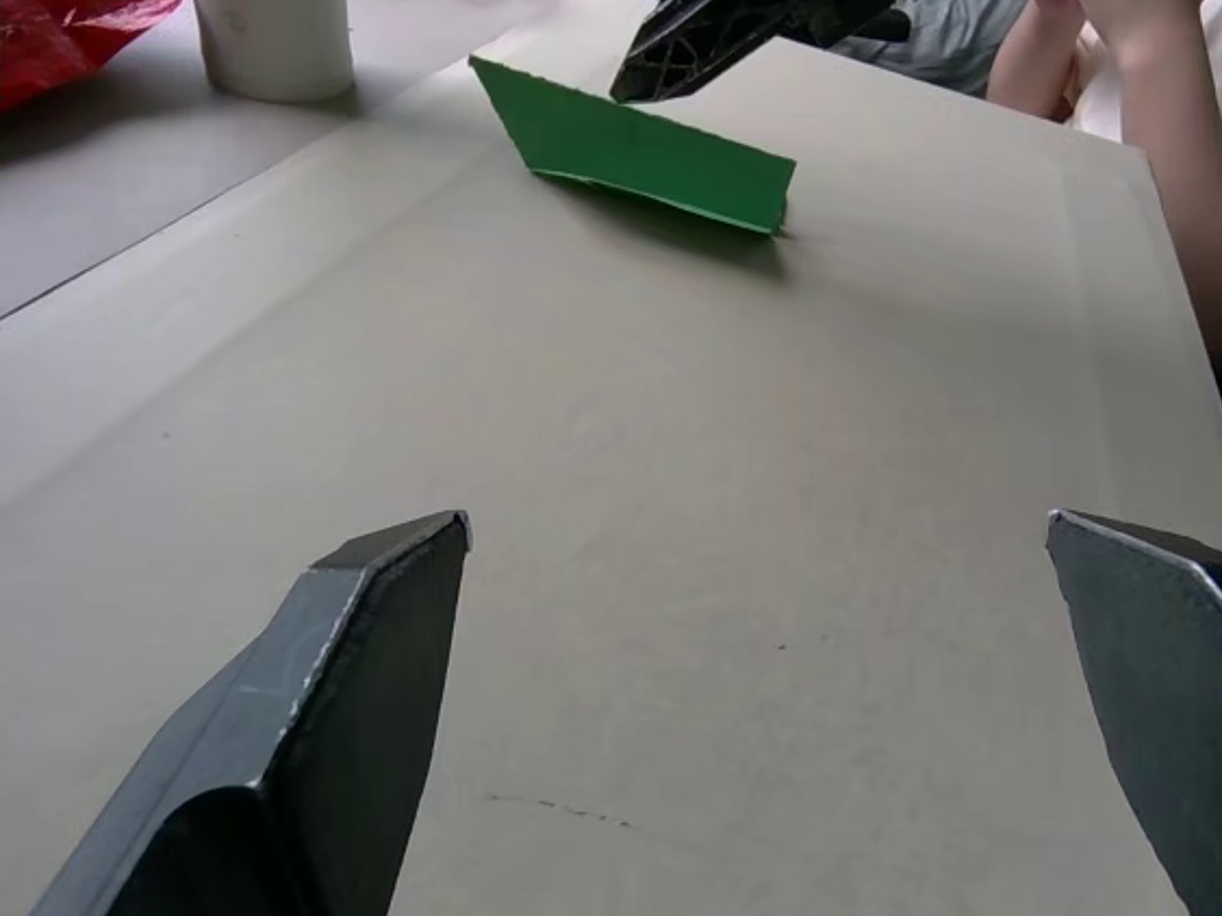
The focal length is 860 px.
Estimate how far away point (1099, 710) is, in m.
0.091
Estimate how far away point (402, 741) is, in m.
0.078
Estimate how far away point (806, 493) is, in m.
0.263
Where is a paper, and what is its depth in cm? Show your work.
Position in the image: (576, 135)
Edge pixels: (498, 112), (785, 204)
Size in the image = √((785 − 498)² + (204 − 112)²) = 301 px
Actual size ≈ 12.7 cm
Distance from the camera = focal length × actual size ÷ size in the image = 860 × 12.7 ÷ 301 = 36.3 cm
